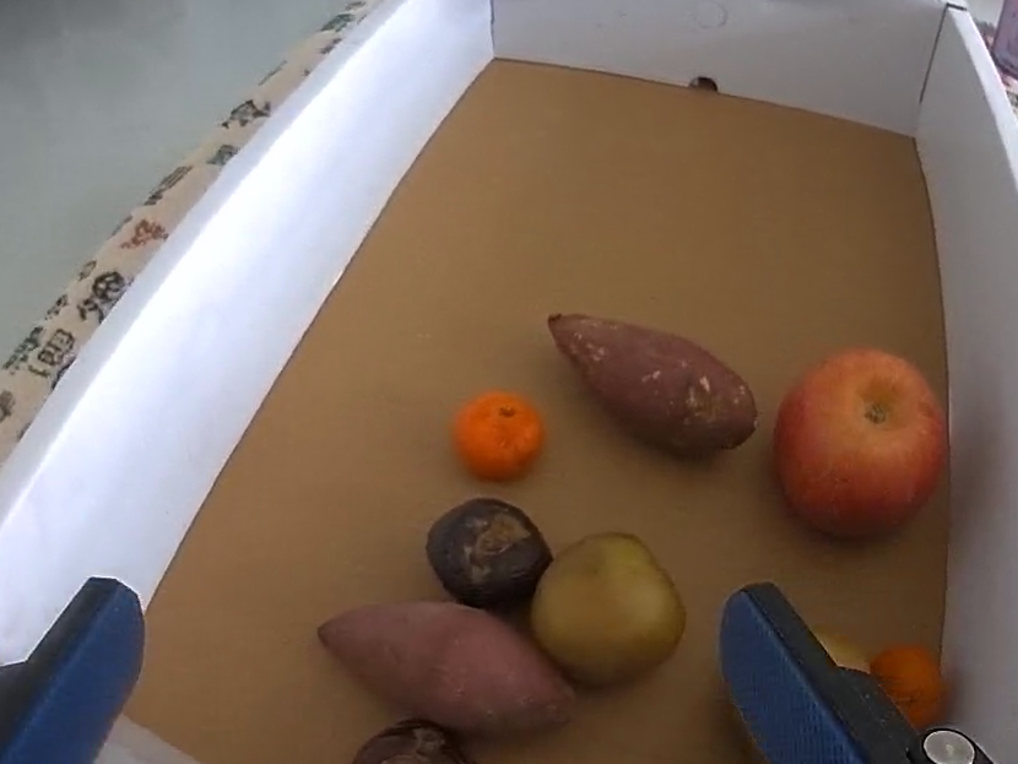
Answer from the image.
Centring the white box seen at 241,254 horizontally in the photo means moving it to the right.
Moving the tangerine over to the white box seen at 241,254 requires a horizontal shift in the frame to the left.
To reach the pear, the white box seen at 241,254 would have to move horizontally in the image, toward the right.
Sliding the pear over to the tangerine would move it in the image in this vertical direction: up.
